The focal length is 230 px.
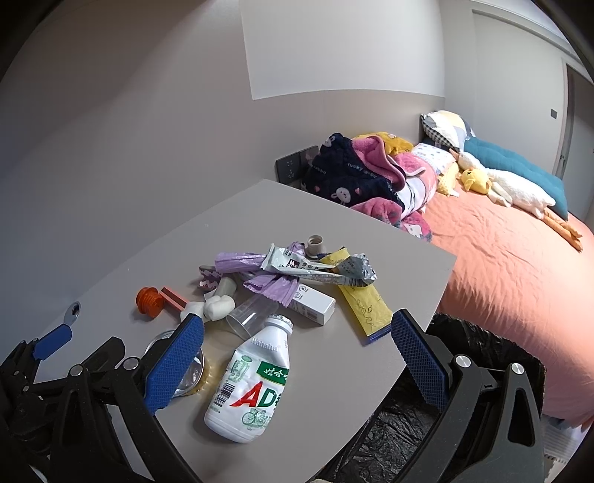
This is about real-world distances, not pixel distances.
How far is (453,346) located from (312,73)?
2.531 ft

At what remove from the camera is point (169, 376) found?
2.74 inches

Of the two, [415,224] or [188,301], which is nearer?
[188,301]

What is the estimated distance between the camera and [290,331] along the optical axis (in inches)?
9.15

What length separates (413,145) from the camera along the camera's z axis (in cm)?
137.0

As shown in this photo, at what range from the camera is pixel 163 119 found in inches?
13.06

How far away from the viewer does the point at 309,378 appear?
218 mm

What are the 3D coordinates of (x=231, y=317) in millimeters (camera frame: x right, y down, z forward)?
(-74, 75, 241)

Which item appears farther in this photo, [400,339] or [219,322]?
[219,322]

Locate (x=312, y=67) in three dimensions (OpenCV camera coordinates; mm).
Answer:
(43, -535, 511)

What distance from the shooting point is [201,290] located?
12.76 inches

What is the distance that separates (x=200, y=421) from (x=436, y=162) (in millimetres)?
1469

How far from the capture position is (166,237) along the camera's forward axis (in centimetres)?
43.9

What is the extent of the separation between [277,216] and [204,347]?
0.285 meters

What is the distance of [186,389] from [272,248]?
21.1 cm

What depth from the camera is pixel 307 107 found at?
22.82 inches

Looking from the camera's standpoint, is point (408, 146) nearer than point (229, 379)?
No

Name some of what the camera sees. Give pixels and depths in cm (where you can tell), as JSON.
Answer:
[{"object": "black bag", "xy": [404, 427]}, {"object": "orange sheet", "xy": [501, 267]}, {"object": "white AD milk bottle", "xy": [252, 382], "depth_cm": 19.0}, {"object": "yellow packet", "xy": [365, 308], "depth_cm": 26.0}, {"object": "white box", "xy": [312, 302], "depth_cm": 26.1}, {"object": "clear cup", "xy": [252, 317]}]
